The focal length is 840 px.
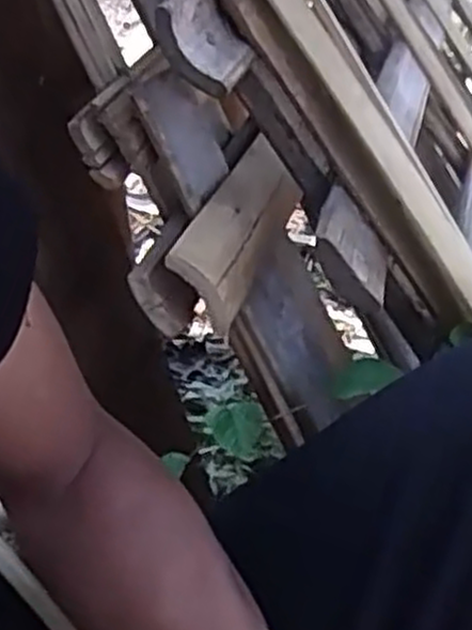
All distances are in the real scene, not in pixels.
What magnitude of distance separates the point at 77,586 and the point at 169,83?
10.36 inches

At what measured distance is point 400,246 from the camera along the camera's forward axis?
46.5 centimetres

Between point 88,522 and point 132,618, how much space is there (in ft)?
0.15

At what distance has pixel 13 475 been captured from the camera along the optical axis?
0.39 metres

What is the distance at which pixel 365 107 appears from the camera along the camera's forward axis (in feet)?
1.42

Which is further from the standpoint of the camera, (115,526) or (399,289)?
(399,289)

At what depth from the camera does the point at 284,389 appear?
49.1 cm

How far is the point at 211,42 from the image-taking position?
0.41 m

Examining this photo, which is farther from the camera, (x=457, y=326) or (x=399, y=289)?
(x=399, y=289)

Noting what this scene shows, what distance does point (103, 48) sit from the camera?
0.46 metres

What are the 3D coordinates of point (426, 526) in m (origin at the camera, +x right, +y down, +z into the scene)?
(0.078, 0.086, 0.353)

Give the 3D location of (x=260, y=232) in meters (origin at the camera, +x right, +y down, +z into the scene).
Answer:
(0.013, -0.046, 0.465)

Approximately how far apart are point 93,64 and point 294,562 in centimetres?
27.9

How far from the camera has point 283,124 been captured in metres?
0.47

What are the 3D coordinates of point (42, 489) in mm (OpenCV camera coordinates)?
(-89, 79, 393)

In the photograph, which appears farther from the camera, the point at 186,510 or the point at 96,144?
the point at 96,144

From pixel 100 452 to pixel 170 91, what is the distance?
20.1cm

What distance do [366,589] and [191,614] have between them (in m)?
0.07

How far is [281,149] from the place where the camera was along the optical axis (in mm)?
469

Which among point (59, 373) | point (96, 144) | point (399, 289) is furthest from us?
point (399, 289)

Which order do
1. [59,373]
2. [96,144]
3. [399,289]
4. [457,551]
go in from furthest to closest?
[399,289], [96,144], [59,373], [457,551]

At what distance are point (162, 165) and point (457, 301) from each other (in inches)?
7.04

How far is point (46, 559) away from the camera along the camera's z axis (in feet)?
1.32
